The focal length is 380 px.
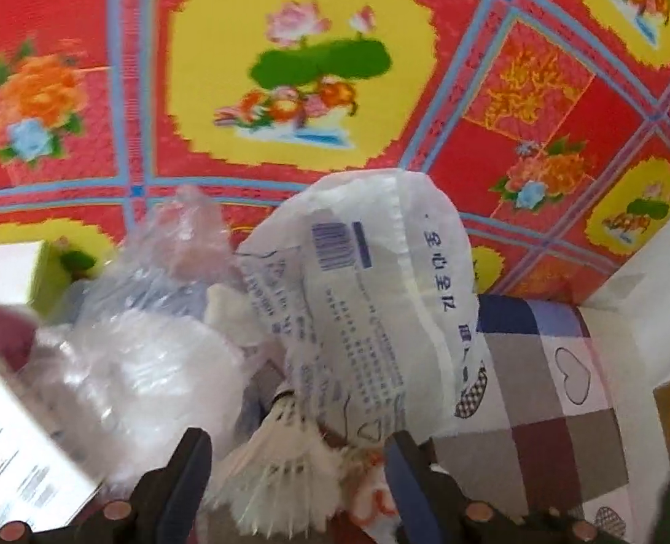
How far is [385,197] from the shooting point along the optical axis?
193 millimetres

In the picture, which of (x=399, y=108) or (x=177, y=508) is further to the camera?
(x=399, y=108)

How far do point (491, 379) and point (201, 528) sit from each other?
8.67 inches

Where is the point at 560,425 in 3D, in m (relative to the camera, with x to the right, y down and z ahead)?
(0.191, 0.116, 0.253)

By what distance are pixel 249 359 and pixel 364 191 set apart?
0.113m

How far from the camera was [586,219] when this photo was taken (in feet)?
0.826

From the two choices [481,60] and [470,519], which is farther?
[481,60]

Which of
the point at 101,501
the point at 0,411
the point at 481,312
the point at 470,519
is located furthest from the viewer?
the point at 481,312

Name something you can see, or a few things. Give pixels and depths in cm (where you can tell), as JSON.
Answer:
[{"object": "white feather shuttlecock", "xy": [280, 468]}, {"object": "heart-patterned checked cloth", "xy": [545, 449], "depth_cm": 23.4}, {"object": "white printed plastic bag", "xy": [373, 302], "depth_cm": 19.9}]

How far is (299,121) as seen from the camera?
16.8 cm

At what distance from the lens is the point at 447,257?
0.685ft

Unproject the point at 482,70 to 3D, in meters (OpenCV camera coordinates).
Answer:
(0.072, -0.099, 0.153)

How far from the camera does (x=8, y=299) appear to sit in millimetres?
142

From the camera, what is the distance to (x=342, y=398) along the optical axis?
6.74 inches

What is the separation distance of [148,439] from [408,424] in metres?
0.134

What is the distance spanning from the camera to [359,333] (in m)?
0.189

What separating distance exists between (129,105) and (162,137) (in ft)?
0.078

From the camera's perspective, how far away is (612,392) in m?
0.299
